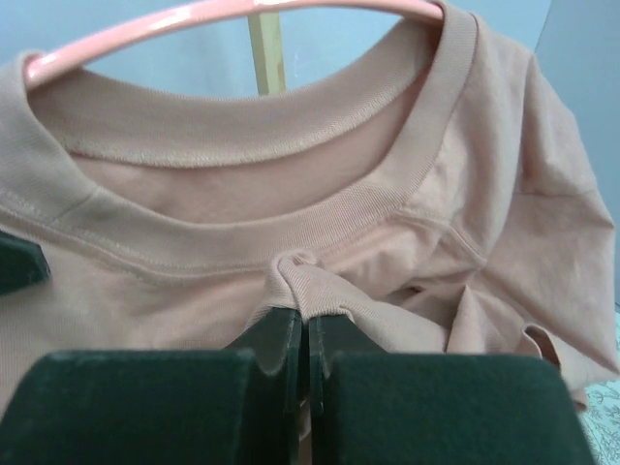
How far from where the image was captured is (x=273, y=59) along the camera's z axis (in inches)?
11.73

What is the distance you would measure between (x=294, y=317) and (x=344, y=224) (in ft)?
0.233

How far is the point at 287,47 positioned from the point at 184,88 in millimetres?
123

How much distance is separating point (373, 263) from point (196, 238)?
75 mm

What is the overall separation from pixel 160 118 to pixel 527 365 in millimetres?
135

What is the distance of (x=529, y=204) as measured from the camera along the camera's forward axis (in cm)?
21.9

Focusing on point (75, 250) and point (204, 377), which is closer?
point (204, 377)

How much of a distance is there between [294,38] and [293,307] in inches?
15.72

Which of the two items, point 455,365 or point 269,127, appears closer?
point 455,365

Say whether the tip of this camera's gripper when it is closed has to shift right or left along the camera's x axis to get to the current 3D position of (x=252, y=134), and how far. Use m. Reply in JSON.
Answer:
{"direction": "left", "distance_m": 0.021}

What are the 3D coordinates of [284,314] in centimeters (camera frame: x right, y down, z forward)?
(-0.7, 2.1, 10.1)

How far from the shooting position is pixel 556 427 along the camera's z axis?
30mm

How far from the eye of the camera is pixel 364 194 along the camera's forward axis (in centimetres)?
16.4

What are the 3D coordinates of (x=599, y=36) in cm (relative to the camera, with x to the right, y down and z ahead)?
(40.4, -28.0, 52.8)

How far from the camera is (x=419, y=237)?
17.3 centimetres

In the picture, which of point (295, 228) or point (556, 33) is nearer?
point (295, 228)

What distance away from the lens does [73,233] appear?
0.128 metres

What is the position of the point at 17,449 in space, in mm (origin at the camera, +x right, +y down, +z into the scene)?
(-23, 16, 29)

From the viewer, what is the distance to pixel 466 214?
191 mm

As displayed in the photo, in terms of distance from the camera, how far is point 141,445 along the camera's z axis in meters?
0.029

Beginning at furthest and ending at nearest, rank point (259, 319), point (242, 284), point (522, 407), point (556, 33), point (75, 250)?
point (556, 33), point (242, 284), point (75, 250), point (259, 319), point (522, 407)

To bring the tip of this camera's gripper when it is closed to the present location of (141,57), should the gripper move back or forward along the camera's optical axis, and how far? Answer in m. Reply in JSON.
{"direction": "forward", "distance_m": 0.227}

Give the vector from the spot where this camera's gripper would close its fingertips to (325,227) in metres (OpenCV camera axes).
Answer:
(0.008, -0.023, 0.013)

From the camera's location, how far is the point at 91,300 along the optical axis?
5.34 inches

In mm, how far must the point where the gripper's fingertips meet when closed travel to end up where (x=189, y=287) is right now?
47

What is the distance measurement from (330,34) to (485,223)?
344mm

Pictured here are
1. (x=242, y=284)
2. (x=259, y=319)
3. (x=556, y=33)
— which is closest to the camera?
(x=259, y=319)
